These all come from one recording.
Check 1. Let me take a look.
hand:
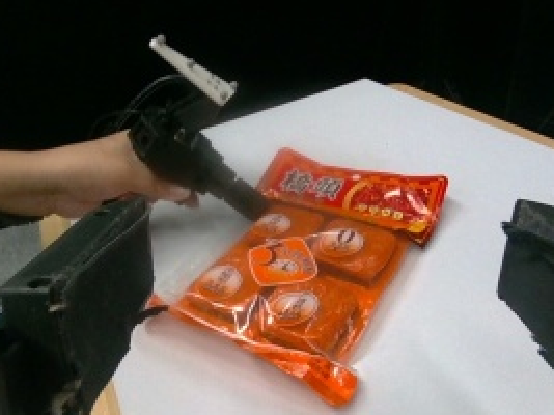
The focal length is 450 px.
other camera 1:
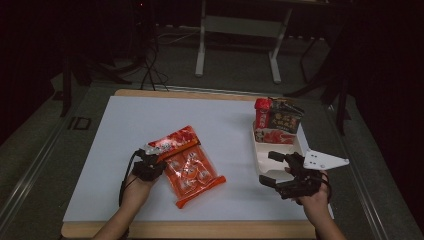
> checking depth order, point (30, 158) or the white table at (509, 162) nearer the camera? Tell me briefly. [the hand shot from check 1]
Point (30, 158), it seems.
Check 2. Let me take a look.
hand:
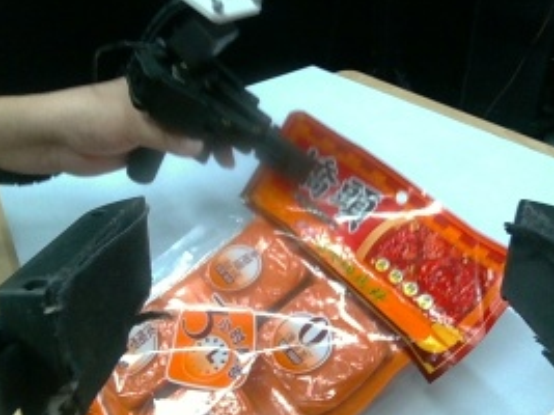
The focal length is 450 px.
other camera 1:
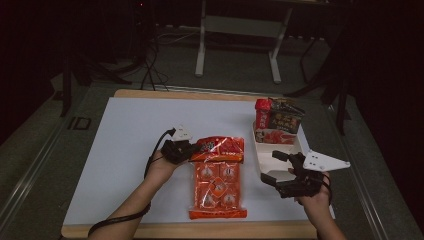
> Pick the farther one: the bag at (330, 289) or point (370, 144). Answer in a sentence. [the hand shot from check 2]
The more distant is point (370, 144).
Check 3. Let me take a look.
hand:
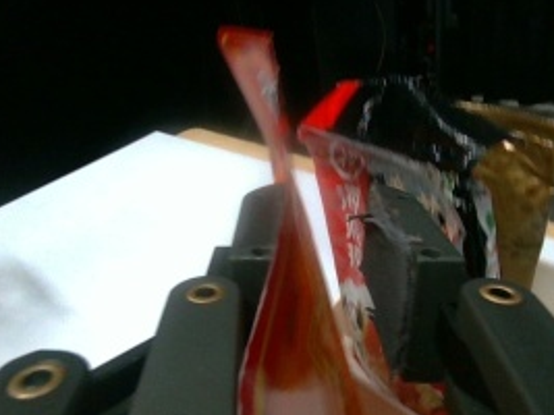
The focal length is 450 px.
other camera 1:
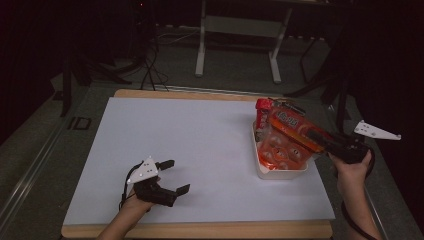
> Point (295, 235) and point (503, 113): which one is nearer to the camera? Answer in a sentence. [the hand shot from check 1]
Point (295, 235) is nearer.
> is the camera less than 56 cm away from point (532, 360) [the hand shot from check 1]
yes
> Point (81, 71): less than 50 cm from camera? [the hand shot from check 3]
no
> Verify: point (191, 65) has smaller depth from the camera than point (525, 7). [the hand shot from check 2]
yes
